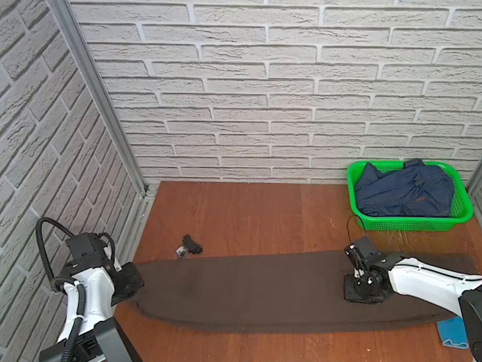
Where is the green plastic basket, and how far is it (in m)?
(462, 210), 1.103 m
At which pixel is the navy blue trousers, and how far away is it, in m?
(419, 189), 1.143 m
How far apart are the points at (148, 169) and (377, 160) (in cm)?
80.7
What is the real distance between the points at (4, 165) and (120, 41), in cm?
44.1
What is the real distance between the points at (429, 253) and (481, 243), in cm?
18.9
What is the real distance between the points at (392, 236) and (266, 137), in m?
0.522
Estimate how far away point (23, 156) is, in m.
0.706
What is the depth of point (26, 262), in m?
0.720
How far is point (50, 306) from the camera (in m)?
0.796
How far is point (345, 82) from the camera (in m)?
0.987
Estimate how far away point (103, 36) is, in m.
0.880
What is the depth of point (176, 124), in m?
1.092
